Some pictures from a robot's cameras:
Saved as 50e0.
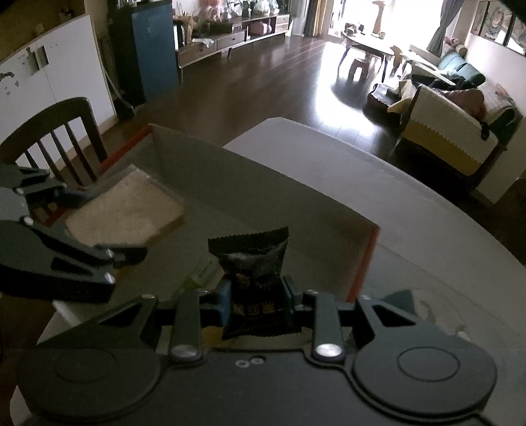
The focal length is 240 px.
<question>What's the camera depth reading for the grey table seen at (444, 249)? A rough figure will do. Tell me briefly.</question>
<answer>32 cm.</answer>
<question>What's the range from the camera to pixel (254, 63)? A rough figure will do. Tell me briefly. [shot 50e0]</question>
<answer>I'd estimate 235 cm.</answer>
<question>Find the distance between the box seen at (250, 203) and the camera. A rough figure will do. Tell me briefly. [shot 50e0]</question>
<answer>Estimated at 28 cm.</answer>
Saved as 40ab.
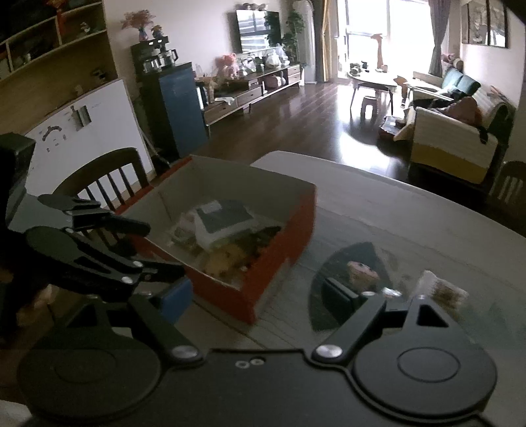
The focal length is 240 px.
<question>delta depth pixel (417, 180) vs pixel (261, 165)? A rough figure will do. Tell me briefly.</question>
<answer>The gap is 104 cm.</answer>
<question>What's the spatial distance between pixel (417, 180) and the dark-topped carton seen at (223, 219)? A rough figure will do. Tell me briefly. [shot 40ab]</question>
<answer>Somewhere around 190 cm.</answer>
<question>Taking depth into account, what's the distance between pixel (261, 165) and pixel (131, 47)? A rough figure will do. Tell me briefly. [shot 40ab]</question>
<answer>217 cm or so.</answer>
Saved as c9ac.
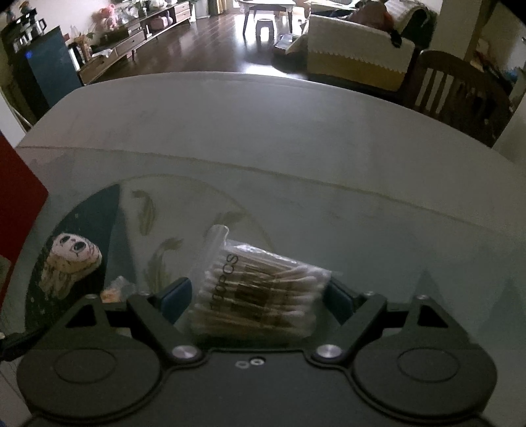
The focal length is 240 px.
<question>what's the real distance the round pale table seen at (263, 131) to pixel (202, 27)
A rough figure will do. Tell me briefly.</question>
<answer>approx 387 cm</answer>
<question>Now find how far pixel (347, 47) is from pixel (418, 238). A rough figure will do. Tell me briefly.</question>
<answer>Somewhere around 156 cm.</answer>
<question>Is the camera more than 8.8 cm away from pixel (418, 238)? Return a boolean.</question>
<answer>true</answer>
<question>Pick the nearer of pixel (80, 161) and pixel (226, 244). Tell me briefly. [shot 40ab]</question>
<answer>Should be pixel (226, 244).</answer>
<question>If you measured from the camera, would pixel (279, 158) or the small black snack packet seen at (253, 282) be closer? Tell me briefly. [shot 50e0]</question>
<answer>Closer: the small black snack packet seen at (253, 282)</answer>
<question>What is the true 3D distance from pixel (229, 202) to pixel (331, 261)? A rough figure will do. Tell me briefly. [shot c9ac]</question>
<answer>Looks like 9 cm.</answer>
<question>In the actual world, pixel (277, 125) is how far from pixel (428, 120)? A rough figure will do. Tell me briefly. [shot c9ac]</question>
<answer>Estimated: 23 cm.</answer>
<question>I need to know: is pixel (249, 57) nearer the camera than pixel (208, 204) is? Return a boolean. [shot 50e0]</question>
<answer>false</answer>
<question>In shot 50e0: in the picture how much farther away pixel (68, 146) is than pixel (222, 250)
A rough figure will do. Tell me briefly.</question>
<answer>116 cm.</answer>
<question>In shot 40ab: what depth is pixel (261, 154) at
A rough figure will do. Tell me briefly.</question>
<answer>Close to 219 cm.</answer>
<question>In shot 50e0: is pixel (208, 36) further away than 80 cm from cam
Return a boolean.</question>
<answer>true</answer>
